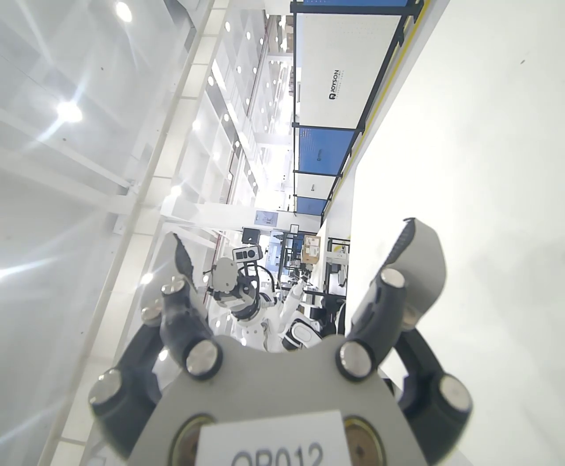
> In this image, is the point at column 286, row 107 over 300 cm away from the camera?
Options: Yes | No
Yes
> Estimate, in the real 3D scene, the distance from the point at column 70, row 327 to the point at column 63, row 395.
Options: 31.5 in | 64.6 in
64.6 in
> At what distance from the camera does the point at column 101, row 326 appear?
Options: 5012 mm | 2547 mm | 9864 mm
5012 mm
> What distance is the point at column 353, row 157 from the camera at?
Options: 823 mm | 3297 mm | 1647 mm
3297 mm
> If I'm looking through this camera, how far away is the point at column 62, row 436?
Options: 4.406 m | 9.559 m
4.406 m
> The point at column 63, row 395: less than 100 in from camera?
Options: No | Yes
No
